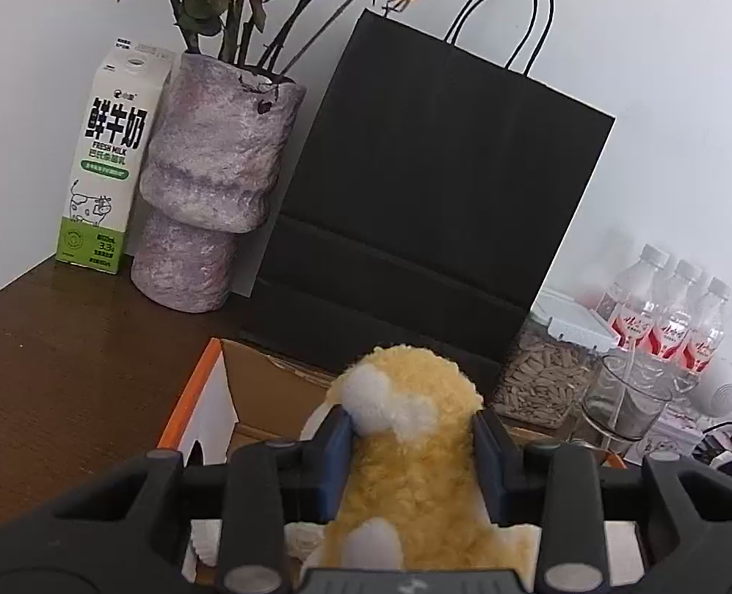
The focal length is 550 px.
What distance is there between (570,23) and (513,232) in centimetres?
26.5

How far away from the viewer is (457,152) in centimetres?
47.7

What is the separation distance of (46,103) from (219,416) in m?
0.48

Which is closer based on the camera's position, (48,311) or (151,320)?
(48,311)

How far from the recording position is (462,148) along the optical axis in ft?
1.56

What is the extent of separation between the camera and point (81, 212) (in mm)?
504

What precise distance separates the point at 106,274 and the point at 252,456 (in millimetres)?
511

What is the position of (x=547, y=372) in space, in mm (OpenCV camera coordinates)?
(189, 80, 550)

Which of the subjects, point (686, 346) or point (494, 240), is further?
point (686, 346)

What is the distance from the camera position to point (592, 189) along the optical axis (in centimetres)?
59.4

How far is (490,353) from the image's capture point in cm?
53.5

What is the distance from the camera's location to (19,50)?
0.54 meters

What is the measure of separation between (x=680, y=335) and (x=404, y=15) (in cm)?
50.6

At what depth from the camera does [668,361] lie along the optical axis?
2.011 feet

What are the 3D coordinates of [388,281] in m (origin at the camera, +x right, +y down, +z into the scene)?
(0.021, -0.015, 0.516)

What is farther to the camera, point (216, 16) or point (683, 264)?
point (683, 264)

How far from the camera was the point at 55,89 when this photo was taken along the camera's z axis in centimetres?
55.5

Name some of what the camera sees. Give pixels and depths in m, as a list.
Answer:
- milk carton (108, 169): 0.493 m
- open cardboard box (214, 396): 0.343 m
- black paper bag (442, 205): 0.492 m
